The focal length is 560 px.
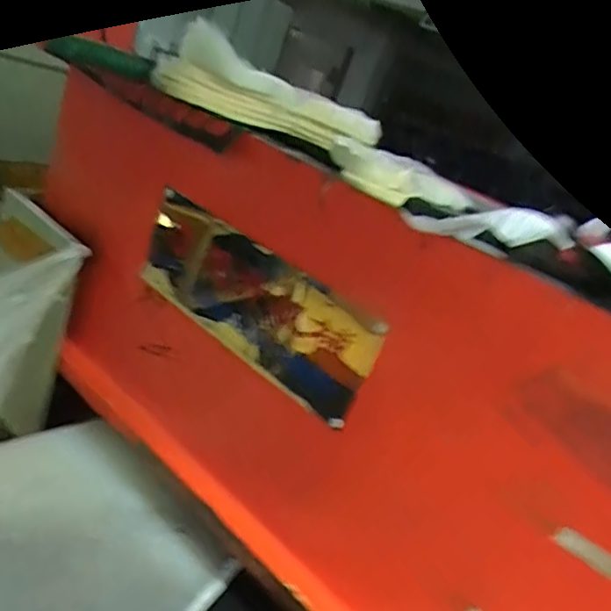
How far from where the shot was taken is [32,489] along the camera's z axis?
1.783 ft

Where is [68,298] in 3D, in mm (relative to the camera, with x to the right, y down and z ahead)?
(-267, -8, 627)

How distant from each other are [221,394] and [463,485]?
0.254m

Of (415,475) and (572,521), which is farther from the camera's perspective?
(415,475)

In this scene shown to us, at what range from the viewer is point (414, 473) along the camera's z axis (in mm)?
450

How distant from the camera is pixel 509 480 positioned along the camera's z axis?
40.4 cm

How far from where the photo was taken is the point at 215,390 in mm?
573

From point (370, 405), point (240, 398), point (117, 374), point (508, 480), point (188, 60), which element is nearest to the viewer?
point (508, 480)

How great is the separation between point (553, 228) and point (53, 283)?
0.498 meters

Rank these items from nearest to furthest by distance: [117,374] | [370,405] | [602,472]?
[602,472] → [370,405] → [117,374]

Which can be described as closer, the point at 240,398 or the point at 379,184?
the point at 379,184

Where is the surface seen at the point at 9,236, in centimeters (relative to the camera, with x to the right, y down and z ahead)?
(-40.6, -9.4, 76.1)

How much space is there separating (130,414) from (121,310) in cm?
12.8

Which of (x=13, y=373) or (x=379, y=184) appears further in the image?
(x=13, y=373)

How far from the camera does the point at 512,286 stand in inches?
14.37

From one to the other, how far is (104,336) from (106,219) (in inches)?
5.19

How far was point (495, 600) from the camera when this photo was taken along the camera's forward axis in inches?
16.85

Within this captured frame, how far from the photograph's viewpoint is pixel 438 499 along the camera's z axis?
0.443m

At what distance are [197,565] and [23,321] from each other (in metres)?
0.312

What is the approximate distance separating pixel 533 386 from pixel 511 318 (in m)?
0.048

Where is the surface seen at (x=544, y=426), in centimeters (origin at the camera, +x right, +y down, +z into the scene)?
(16.1, 8.1, 37.5)

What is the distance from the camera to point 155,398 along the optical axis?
0.629 meters

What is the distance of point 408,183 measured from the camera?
473 mm
